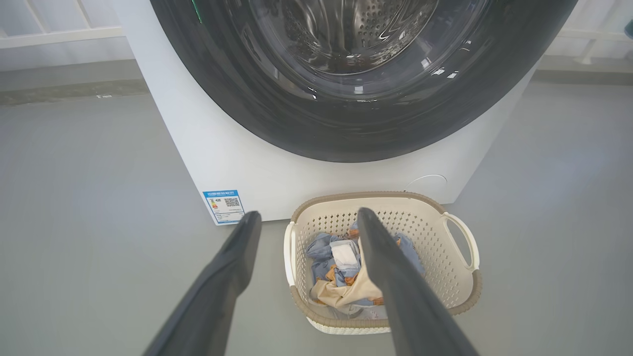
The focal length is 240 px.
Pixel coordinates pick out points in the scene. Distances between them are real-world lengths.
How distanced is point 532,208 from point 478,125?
0.366 metres

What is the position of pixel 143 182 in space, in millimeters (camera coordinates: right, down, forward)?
(-475, 24, 667)

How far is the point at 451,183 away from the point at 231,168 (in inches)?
18.21

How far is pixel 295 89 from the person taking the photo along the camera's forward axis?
0.334 m

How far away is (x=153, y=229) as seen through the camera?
1.842 feet

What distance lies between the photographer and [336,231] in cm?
50.9

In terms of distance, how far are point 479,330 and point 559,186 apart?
529mm

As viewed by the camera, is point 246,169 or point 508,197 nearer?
point 246,169

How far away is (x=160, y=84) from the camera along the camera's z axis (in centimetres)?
32.1

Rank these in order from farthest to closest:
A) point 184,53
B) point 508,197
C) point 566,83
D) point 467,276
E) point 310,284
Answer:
point 566,83 > point 508,197 > point 310,284 > point 467,276 > point 184,53

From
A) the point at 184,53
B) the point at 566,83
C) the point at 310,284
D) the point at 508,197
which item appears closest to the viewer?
the point at 184,53

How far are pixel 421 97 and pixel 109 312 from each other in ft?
2.132

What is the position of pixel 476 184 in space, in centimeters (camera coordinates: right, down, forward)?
(44.0, 3.1, 66.8)

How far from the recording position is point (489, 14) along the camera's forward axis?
285mm

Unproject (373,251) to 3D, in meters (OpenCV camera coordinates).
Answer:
(0.019, 0.026, 0.083)

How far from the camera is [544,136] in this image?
84.4 cm

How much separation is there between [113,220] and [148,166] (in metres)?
0.190

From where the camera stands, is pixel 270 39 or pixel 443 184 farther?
pixel 443 184

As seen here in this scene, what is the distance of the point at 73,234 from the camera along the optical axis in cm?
54.9

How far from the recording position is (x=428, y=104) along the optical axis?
0.351 metres

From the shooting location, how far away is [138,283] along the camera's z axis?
0.474m

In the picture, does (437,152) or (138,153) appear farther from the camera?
(138,153)

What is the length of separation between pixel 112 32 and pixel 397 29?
41.82 inches
